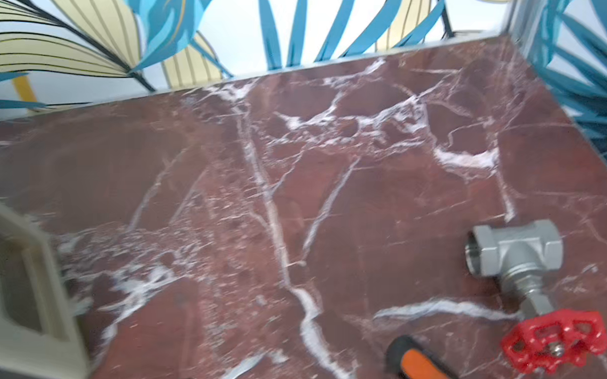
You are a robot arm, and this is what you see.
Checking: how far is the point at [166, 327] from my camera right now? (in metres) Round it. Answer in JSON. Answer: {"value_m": 0.29}
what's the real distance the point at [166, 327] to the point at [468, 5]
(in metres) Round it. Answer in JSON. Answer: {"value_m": 0.51}
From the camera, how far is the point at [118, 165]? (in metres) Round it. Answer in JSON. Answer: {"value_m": 0.42}
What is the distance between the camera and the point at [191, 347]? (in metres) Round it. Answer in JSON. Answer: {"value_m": 0.28}
